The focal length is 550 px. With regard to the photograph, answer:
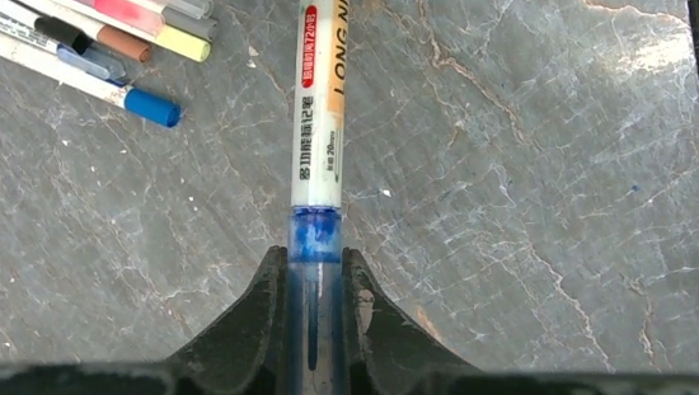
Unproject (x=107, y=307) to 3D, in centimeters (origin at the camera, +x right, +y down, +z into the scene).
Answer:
(-19.2, 8.7, 42.6)

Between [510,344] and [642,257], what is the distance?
0.092 metres

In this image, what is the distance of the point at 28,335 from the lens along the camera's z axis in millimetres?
469

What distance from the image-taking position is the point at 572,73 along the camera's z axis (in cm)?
26.9

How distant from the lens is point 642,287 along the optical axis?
30.3cm

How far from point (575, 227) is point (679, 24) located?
0.360 ft

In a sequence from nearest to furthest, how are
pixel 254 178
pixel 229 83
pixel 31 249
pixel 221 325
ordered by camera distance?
pixel 221 325, pixel 229 83, pixel 254 178, pixel 31 249

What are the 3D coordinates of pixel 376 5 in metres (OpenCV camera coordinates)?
(0.014, -0.098, 0.279)

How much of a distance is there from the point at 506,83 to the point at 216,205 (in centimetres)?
19.4

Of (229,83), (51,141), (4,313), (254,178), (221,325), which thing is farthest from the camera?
(4,313)

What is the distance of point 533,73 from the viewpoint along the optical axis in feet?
0.898

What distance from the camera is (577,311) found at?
319 mm

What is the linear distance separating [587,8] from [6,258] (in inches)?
17.77

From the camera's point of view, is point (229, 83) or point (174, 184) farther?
point (174, 184)

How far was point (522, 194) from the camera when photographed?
300 mm

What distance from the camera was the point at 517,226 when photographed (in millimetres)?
308

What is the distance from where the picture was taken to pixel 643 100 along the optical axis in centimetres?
26.6

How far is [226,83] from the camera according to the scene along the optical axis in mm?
319

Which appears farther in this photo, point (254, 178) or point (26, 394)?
point (254, 178)

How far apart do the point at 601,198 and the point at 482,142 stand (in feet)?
0.221

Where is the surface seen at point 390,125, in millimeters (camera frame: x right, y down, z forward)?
(22, -40, 303)

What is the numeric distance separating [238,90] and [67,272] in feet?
0.733

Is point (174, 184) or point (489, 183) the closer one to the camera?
point (489, 183)
